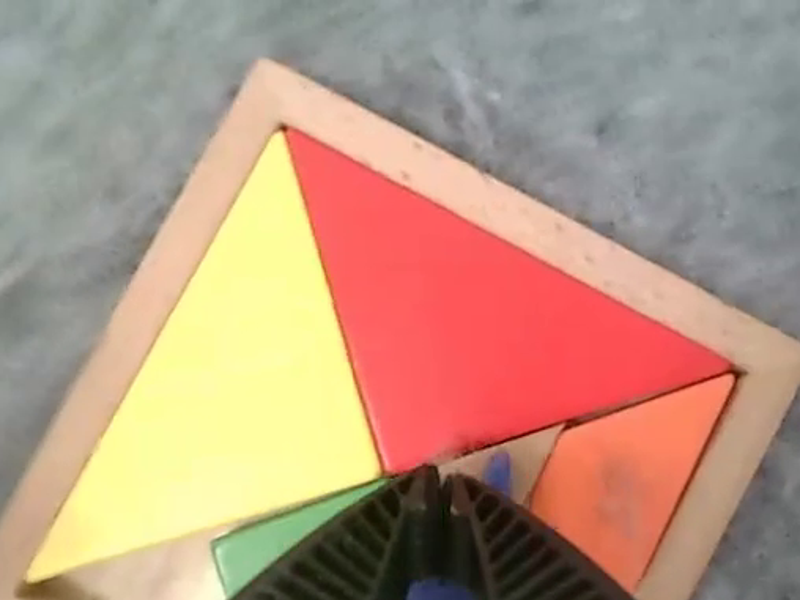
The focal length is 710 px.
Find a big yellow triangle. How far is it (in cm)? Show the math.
Position in the image: (238, 424)
Opposite edges: (150, 354), (371, 479)
Span in the image = sqrt((371 - 150)^2 + (479 - 354)^2) = 254 px
True span ≈ 4.8 cm
Depth = focal length * true span / span in the image = 710 * 4.8 / 254 = 13.4 cm
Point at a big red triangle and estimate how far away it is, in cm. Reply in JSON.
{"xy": [481, 347], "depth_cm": 13.6}
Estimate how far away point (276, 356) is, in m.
0.14
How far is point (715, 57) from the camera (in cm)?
14.6
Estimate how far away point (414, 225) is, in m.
0.14
